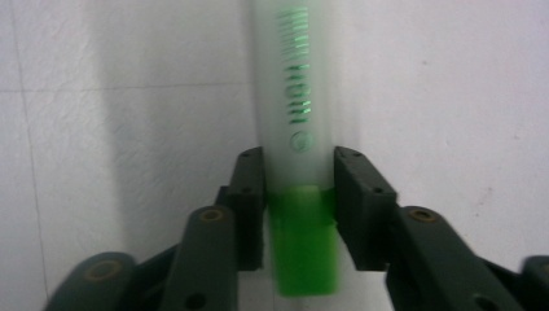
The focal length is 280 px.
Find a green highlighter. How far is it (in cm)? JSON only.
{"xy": [291, 74], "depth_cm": 7.9}
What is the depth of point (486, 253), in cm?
11.1
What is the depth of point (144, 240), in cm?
11.2
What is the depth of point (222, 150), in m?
0.107
